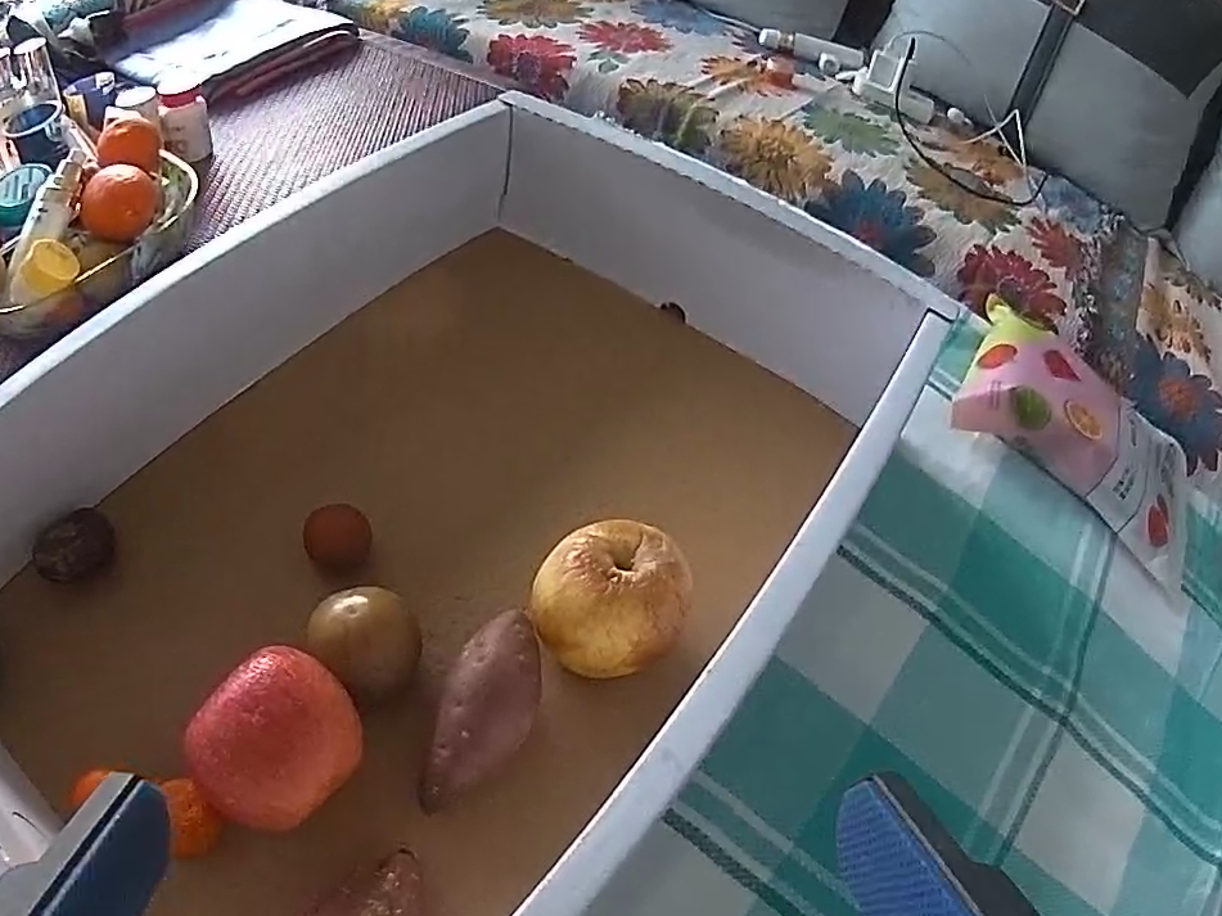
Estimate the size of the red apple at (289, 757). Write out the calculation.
Actual size ≈ 5.6 cm
Edge pixels: (217, 685), (329, 797)
Size in the image = √((329 − 217)² + (797 − 685)²) = 158 px
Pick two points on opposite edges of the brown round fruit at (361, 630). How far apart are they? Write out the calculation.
Actual size ≈ 4.7 cm
Edge pixels: (329, 595), (409, 682)
Size in the image = √((409 − 329)² + (682 − 595)²) = 118 px
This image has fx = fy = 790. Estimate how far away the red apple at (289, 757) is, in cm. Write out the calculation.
Depth = focal length × actual size / size in the image = 790 × 5.6 / 158 = 28.0 cm
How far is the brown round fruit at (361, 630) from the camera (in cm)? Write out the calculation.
Depth = focal length × actual size / size in the image = 790 × 4.7 / 118 = 31.5 cm
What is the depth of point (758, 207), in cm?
39.0
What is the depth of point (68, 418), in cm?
32.0
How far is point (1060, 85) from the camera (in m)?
0.791
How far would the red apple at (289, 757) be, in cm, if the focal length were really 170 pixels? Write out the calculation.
Depth = focal length × actual size / size in the image = 170 × 5.6 / 158 = 6.0 cm
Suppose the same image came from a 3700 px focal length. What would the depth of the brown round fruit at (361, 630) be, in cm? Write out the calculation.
Depth = focal length × actual size / size in the image = 3700 × 4.7 / 118 = 147.4 cm
